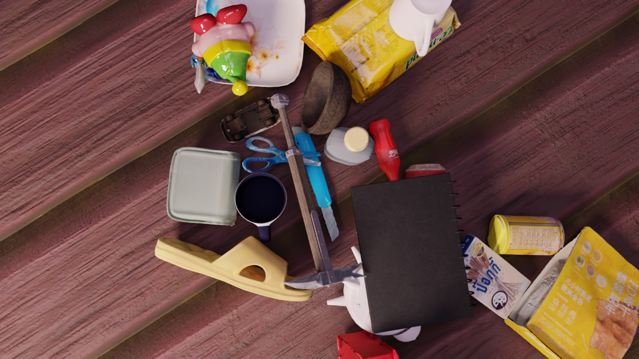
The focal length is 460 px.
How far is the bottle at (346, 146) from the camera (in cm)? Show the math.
Endpoints: (324, 147), (374, 146)
Actual size ≈ 7.9 cm
Apparent size = √((374 − 324)² + (147 − 146)²) = 50 px
Distance from the camera = focal length × actual size / apparent size = 460 × 7.9 / 50 = 72.7 cm
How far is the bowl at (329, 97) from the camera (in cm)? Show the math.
Endpoints: (339, 66), (310, 134)
Actual size ≈ 12.1 cm
Apparent size = √((339 − 310)² + (134 − 66)²) = 74 px
Distance from the camera = focal length × actual size / apparent size = 460 × 12.1 / 74 = 75.2 cm
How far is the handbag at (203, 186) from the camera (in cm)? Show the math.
Endpoints: (204, 148), (205, 224)
Actual size ≈ 12.5 cm
Apparent size = √((205 − 204)² + (224 − 148)²) = 76 px
Distance from the camera = focal length × actual size / apparent size = 460 × 12.5 / 76 = 75.7 cm
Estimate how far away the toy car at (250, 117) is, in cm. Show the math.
Endpoints: (223, 134), (276, 108)
Actual size ≈ 10.1 cm
Apparent size = √((276 − 223)² + (134 − 108)²) = 59 px
Distance from the camera = focal length × actual size / apparent size = 460 × 10.1 / 59 = 78.7 cm
